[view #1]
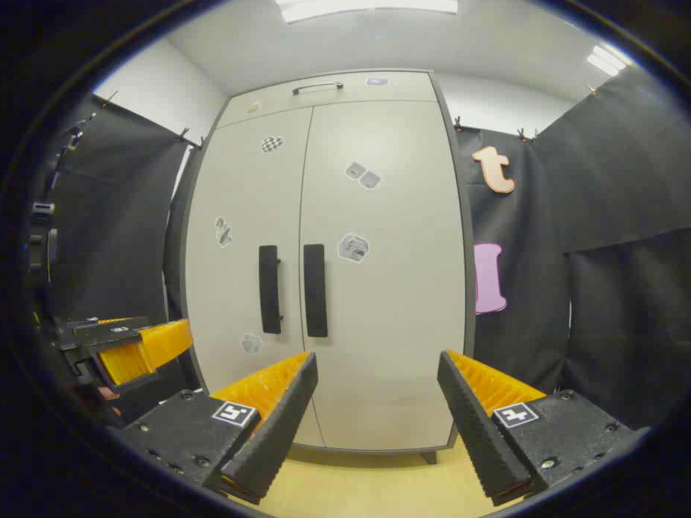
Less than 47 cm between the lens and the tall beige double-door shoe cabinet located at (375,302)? yes
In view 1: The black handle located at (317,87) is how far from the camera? 37.7 cm
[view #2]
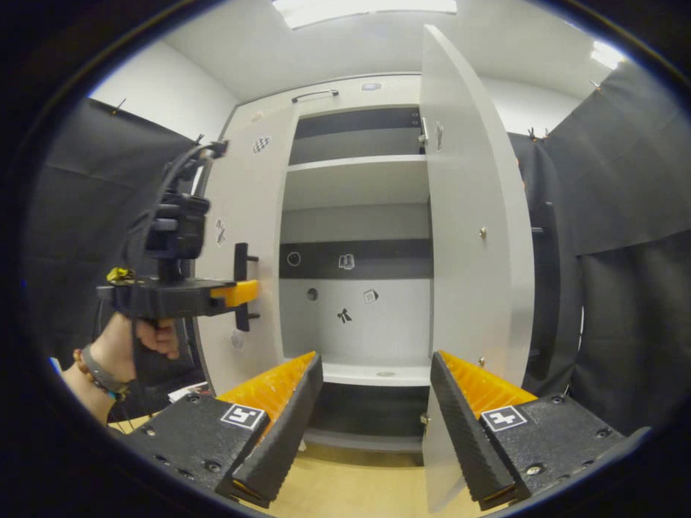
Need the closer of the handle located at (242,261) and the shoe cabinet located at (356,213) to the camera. the handle
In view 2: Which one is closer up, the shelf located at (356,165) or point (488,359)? point (488,359)
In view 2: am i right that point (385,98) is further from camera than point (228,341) yes
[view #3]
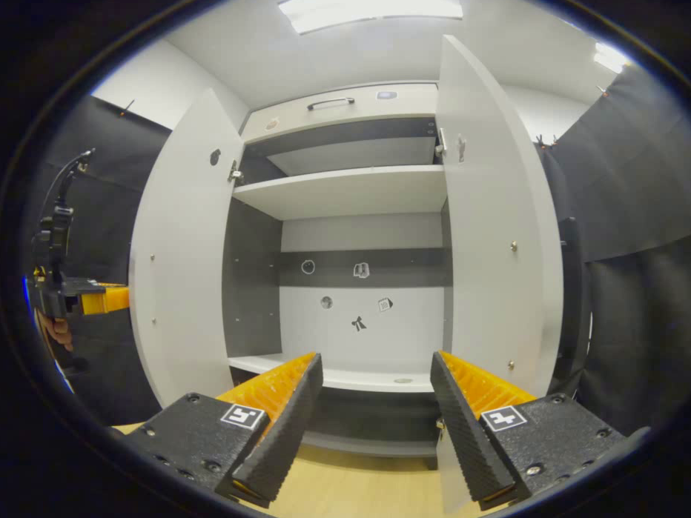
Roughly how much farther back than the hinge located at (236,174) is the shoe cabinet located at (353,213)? 16.8 cm
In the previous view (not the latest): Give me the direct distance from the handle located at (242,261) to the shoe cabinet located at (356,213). 46.7 cm
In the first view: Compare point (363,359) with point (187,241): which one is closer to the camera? point (363,359)
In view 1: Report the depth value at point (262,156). 37.6 cm
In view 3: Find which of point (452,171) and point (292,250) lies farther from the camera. point (292,250)
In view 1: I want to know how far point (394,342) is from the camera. 30.7 cm
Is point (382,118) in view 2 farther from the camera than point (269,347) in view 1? yes
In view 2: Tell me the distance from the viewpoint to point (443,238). 29.1 cm
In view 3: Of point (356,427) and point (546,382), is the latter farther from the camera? no
